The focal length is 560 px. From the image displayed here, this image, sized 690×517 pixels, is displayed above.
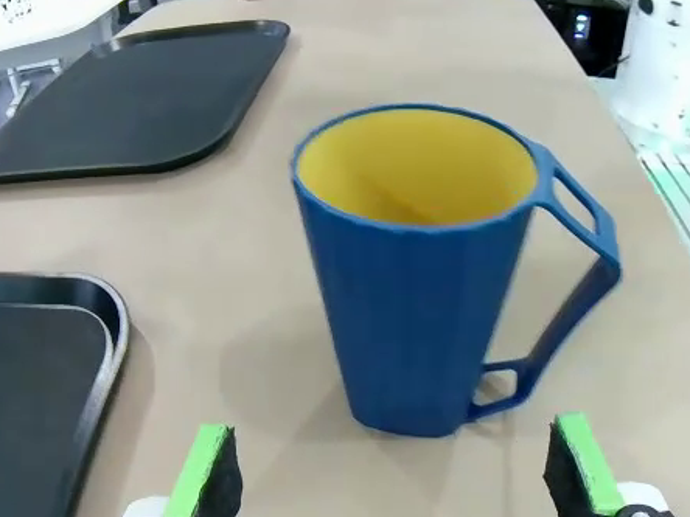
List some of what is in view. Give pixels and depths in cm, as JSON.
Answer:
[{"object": "blue mug", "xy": [432, 269], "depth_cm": 15.9}]

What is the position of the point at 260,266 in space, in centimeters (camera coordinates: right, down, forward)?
(-4.8, 0.4, 31.7)

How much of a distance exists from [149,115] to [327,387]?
0.337 meters

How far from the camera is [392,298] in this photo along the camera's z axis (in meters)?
0.170

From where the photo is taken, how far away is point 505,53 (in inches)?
22.10

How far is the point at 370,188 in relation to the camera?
207 mm

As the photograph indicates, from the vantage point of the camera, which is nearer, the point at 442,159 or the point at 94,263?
the point at 442,159

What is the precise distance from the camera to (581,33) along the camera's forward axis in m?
2.428

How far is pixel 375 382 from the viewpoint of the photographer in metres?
0.208

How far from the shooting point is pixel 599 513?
9.1cm

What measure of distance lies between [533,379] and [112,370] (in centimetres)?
18.7

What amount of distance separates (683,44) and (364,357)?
2.175 ft

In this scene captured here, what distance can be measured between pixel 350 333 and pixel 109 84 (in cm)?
48.5

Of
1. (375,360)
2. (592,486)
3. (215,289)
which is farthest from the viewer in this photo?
(215,289)

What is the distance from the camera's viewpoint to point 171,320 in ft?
0.945

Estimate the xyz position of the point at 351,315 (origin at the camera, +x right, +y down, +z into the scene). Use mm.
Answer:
(2, 19, 185)

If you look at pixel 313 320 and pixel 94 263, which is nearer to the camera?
pixel 313 320

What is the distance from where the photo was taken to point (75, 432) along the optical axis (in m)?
0.229
